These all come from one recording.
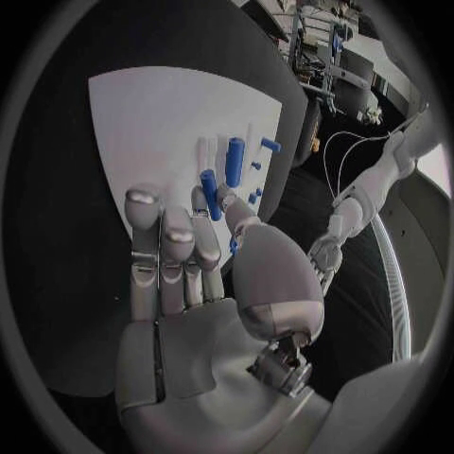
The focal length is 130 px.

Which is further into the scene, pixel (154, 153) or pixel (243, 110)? Pixel (243, 110)
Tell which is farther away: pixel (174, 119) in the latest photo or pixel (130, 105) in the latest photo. Pixel (174, 119) in the latest photo
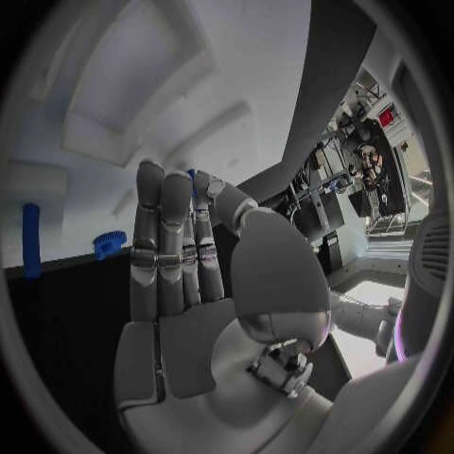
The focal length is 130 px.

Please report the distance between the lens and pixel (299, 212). Around 114.5 cm
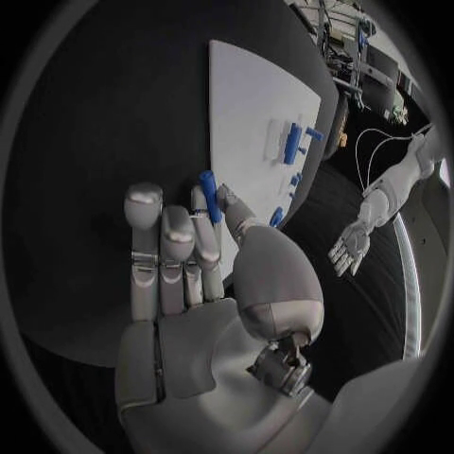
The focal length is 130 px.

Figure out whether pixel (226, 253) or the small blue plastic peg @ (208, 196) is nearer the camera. The small blue plastic peg @ (208, 196)
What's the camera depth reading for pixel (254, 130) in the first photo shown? Around 21.5 cm
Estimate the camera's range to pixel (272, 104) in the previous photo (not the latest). Around 8.4 cm
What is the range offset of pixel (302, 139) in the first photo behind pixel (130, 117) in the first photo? Around 106.8 cm
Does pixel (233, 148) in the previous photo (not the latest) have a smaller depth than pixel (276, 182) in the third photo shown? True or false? True
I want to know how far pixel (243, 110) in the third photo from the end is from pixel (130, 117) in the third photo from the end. Around 16.5 cm
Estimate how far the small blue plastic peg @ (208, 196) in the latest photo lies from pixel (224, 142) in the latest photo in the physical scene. Around 5.4 cm
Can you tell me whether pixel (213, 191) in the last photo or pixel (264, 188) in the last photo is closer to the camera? Pixel (213, 191) in the last photo
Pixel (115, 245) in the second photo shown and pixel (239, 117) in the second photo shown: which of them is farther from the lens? Pixel (115, 245) in the second photo shown
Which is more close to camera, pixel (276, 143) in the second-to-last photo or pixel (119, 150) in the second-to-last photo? Pixel (119, 150) in the second-to-last photo
